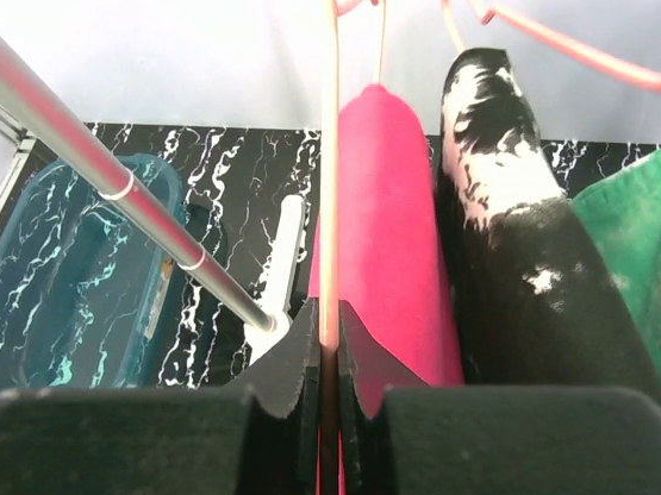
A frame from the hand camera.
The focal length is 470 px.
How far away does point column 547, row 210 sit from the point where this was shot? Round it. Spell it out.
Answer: twenty-one centimetres
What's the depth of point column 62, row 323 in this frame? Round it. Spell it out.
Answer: sixty-six centimetres
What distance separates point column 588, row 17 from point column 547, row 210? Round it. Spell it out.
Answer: thirty-six centimetres
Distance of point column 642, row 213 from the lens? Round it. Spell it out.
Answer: thirty-two centimetres
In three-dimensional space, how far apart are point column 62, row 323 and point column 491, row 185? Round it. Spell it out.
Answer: sixty-five centimetres
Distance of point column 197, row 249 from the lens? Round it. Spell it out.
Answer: thirty-six centimetres
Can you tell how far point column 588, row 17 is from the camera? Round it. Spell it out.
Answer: forty-five centimetres
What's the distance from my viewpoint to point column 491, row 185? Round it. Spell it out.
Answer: twenty-two centimetres
